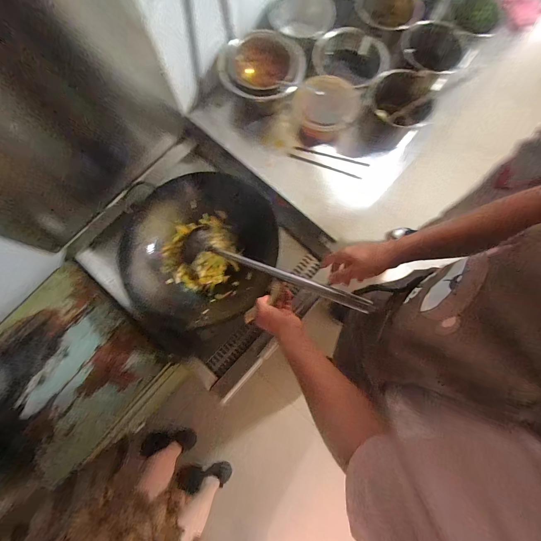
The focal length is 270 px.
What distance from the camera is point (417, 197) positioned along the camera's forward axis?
1948mm

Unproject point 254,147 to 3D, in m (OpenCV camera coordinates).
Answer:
(-0.048, -0.381, 0.831)

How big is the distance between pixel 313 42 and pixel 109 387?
1.155 m

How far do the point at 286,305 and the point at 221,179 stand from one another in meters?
0.382

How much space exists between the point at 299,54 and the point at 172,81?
0.363 metres

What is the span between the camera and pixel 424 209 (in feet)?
6.523

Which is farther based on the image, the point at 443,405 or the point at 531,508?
the point at 443,405

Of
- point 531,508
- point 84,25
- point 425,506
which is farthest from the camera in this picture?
point 84,25

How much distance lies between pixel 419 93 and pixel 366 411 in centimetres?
84.3

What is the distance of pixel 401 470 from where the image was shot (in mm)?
262

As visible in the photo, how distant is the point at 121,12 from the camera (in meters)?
0.748

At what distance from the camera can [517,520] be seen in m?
0.167

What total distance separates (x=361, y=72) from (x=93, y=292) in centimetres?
108.2

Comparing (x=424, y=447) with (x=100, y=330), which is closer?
(x=424, y=447)

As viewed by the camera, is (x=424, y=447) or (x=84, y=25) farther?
(x=84, y=25)

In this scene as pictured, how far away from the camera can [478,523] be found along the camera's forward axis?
7.22 inches

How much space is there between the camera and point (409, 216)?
201.6cm

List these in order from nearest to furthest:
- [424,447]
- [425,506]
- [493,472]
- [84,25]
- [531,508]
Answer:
[531,508], [493,472], [425,506], [424,447], [84,25]

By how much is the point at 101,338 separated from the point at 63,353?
11.1 cm

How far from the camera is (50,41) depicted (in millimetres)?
779

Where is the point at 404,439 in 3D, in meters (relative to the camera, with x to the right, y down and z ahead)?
(0.137, 0.173, 0.274)

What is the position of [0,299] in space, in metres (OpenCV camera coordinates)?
(-0.758, 0.082, 0.752)

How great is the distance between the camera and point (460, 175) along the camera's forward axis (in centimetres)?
182.4
